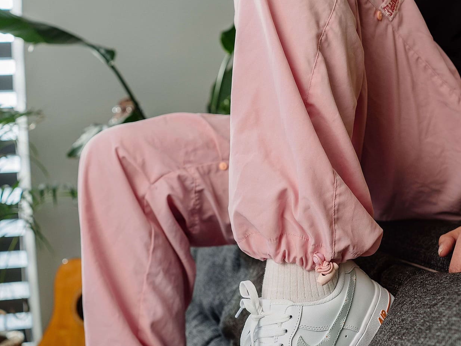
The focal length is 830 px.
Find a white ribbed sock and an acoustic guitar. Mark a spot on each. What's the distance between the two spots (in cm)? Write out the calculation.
White ribbed sock: pixel (294, 282), depth ≈ 76.4 cm
Acoustic guitar: pixel (64, 321), depth ≈ 218.5 cm
Offset across the image ≈ 63.2 cm
Depth offset = 218.5 - 76.4 = 142.1 cm
Straight-line distance = √(offset across the image² + depth offset²) = √(63.2² + 142.1²) = 155.5 cm
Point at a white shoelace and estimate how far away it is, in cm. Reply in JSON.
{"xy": [260, 340], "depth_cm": 76.9}
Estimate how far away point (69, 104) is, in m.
2.461
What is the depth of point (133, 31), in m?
2.528
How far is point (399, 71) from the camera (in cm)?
89.5
